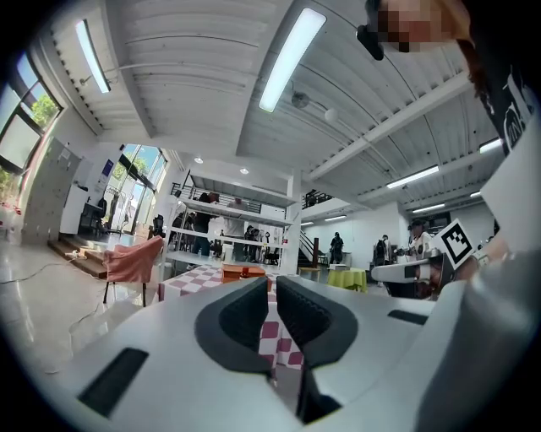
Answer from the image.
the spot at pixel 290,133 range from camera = 201 centimeters
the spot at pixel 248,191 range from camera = 215 centimeters
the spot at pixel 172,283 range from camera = 42 centimeters
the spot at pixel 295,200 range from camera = 225 centimeters
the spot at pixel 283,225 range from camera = 252 centimeters
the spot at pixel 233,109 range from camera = 159 centimeters
